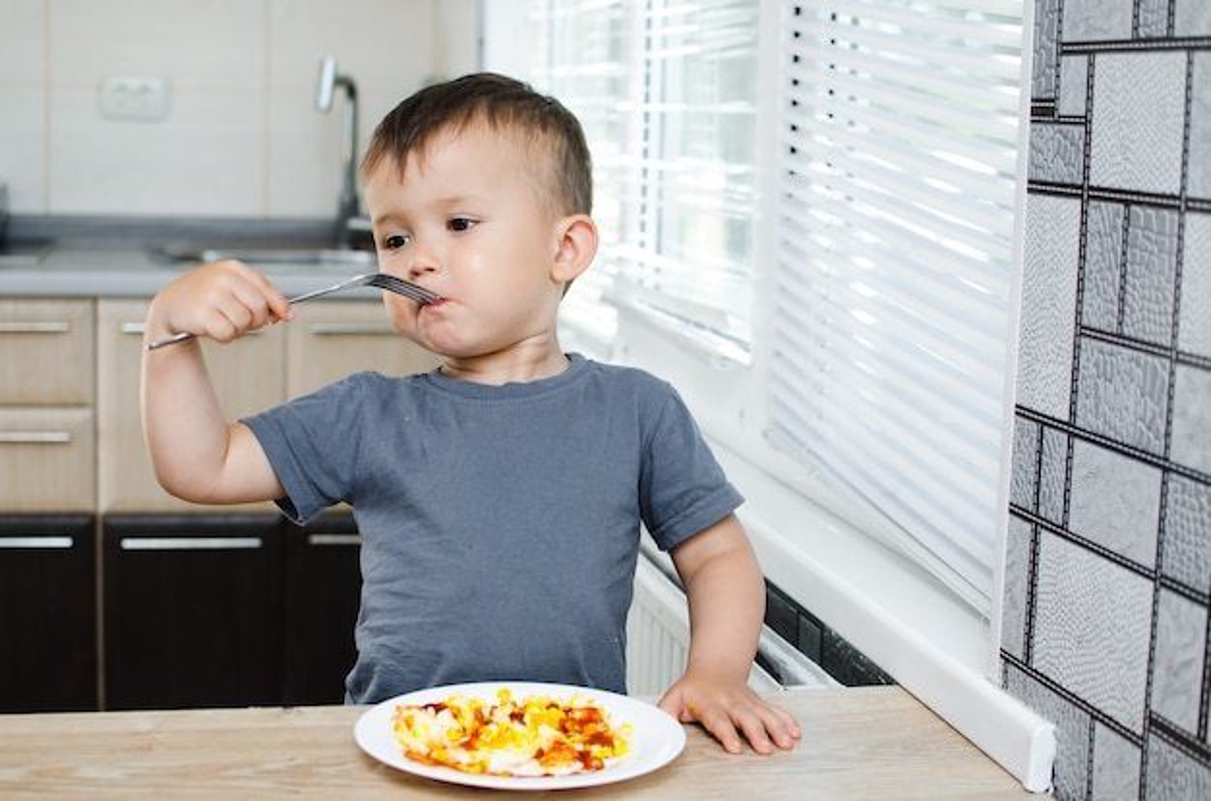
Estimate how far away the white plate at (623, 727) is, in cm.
112.8
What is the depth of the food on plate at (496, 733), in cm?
110.2
